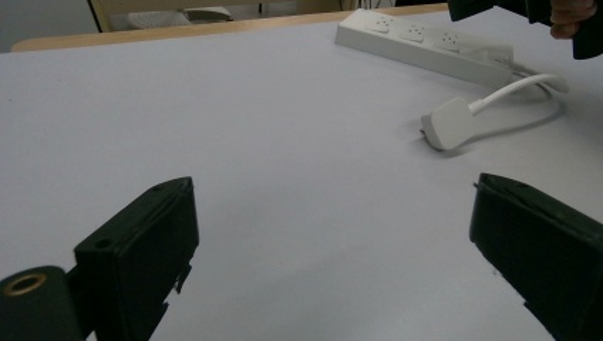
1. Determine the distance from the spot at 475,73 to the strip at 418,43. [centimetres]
Approximately 7.5 cm.
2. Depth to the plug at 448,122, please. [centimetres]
Approximately 25.2 cm.
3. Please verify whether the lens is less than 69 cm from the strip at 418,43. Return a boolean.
True
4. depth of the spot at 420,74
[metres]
Approximately 0.369 m.
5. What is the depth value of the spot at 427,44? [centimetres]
Approximately 37.1 cm.
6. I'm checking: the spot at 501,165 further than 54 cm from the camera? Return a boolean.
False
